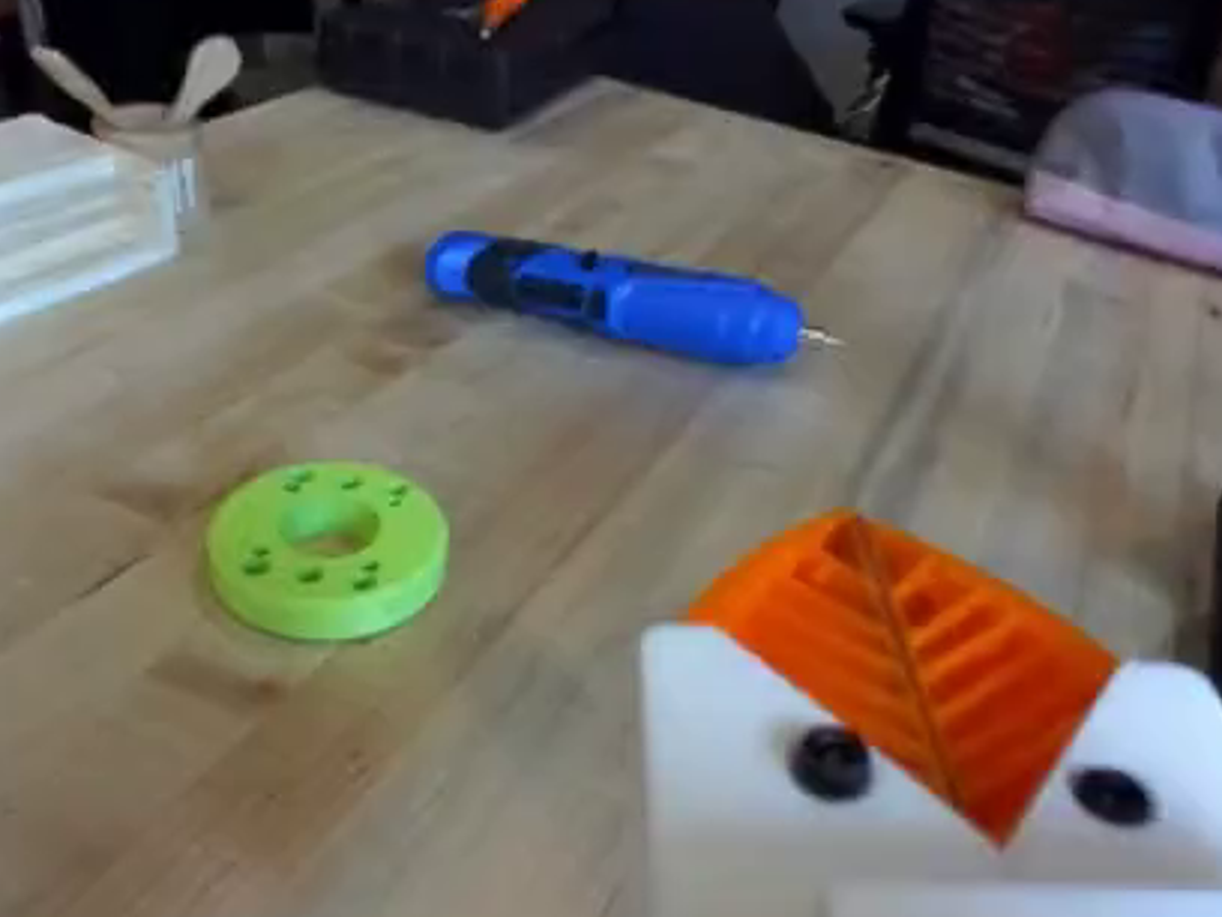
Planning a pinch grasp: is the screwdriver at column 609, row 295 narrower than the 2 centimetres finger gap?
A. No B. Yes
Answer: A. No
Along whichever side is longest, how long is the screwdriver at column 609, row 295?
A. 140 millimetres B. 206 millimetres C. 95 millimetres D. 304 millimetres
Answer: B. 206 millimetres
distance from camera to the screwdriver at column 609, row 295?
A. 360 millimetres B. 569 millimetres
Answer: B. 569 millimetres
